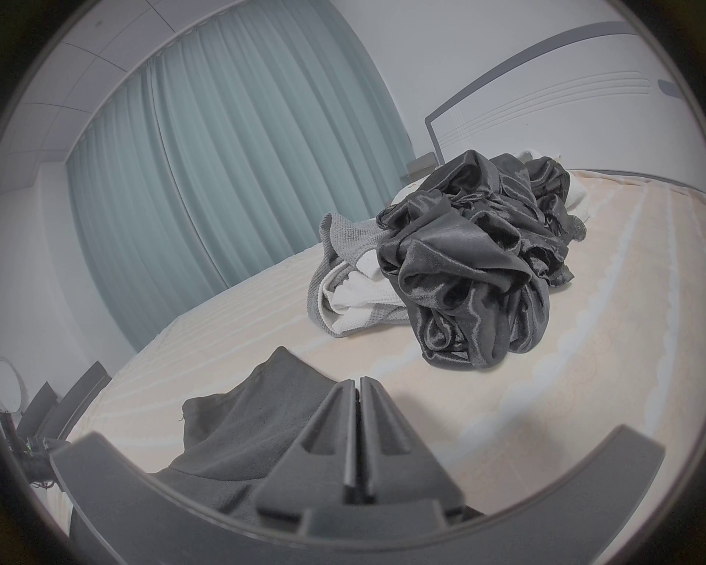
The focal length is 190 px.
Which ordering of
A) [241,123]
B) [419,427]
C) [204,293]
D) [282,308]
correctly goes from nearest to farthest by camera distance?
[419,427] < [282,308] < [241,123] < [204,293]

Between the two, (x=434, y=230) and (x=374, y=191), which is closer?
(x=434, y=230)

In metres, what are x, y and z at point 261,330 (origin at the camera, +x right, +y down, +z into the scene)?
(-0.151, 0.079, 0.290)

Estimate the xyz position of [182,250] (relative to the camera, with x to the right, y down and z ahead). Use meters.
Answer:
(-1.311, -0.246, 1.147)

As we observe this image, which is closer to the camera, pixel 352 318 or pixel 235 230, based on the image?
pixel 352 318

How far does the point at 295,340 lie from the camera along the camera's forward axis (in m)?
0.226

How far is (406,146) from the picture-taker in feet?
4.008

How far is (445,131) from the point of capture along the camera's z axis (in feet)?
2.627

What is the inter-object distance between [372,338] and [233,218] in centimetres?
140.1

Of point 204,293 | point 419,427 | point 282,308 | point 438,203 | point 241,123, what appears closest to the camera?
point 419,427

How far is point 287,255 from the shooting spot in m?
1.311

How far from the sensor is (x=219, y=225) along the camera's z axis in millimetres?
1156

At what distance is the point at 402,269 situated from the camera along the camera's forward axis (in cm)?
10.0

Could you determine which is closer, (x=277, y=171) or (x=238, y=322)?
(x=238, y=322)

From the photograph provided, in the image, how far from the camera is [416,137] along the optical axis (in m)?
1.085

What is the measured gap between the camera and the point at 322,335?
212mm

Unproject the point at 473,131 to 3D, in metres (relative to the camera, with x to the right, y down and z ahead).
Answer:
(0.571, -0.714, 0.654)

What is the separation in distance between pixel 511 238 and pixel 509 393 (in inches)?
3.86

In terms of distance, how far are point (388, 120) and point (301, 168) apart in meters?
0.750

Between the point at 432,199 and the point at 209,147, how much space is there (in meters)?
1.611

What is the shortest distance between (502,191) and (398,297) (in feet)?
0.570

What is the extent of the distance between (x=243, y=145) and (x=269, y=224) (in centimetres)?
59.5

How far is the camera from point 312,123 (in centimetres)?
104.6
